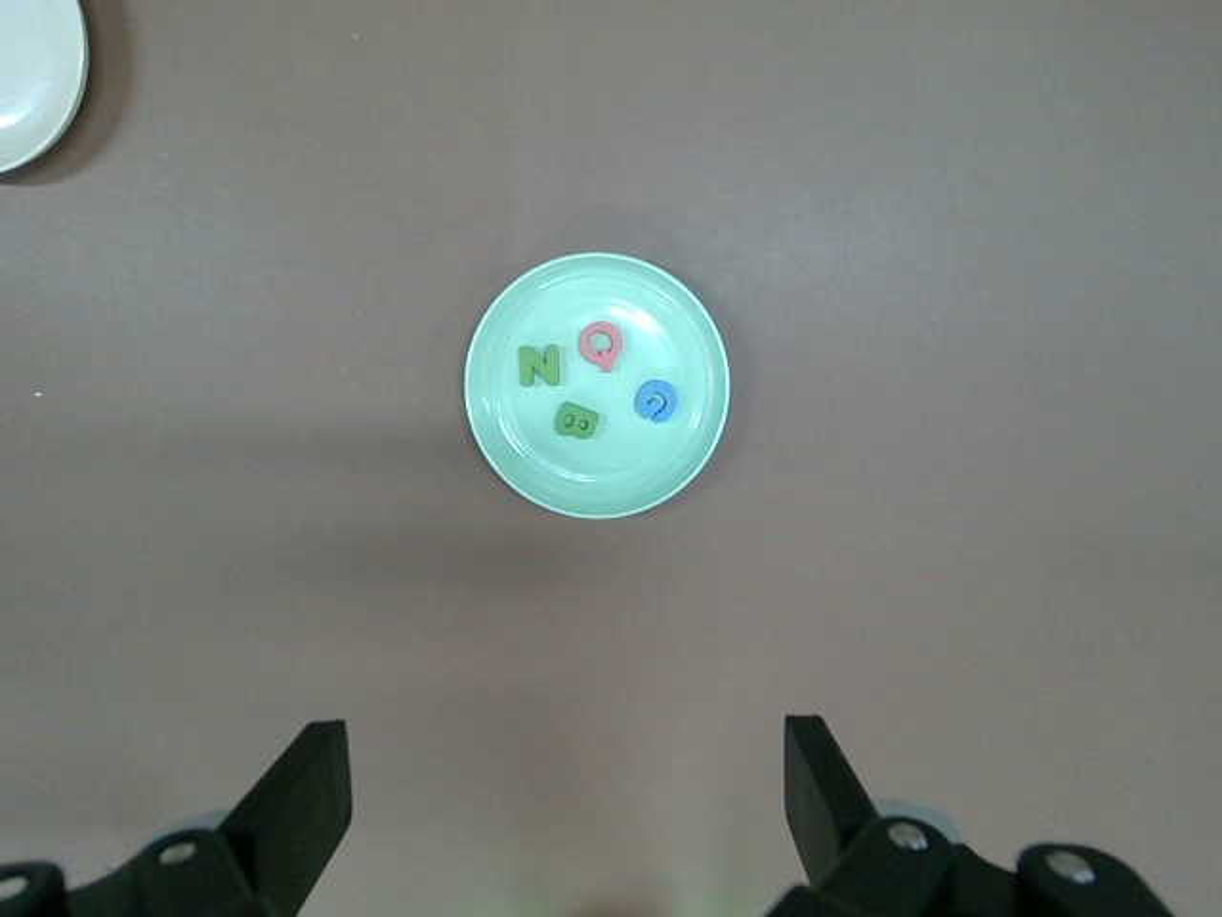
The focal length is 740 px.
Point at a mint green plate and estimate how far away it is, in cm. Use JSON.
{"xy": [596, 362], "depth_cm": 57.0}
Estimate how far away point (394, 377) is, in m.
0.581
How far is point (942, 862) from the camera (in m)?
0.098
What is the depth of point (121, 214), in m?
0.567
